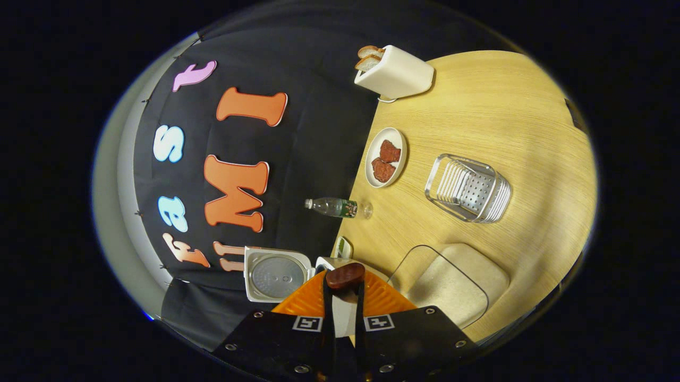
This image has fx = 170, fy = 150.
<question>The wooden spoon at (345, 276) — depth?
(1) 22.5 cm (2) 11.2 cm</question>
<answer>2</answer>
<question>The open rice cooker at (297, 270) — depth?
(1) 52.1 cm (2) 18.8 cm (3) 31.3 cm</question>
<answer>1</answer>
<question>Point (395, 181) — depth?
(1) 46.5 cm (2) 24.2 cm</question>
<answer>1</answer>
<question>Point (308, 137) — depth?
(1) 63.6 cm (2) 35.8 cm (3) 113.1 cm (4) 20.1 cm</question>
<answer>1</answer>
